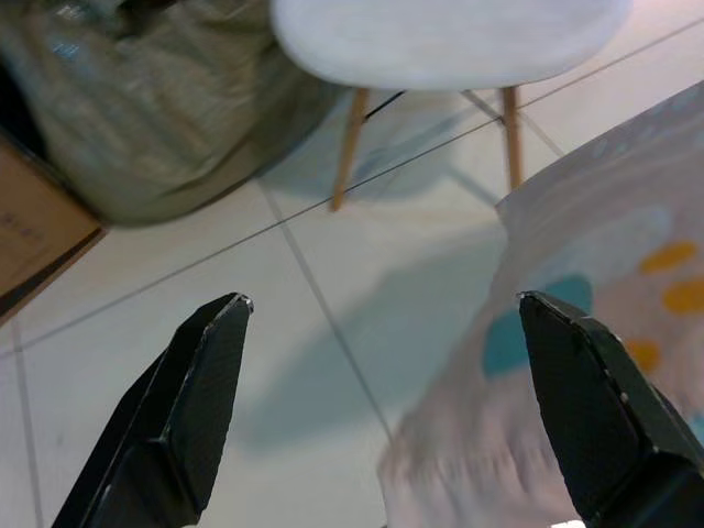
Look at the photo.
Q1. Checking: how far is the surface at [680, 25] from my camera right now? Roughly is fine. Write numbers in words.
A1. One hundred four centimetres

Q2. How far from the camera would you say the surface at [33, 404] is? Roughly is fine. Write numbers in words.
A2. Eighty-three centimetres

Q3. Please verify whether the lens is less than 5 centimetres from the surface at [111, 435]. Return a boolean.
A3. False

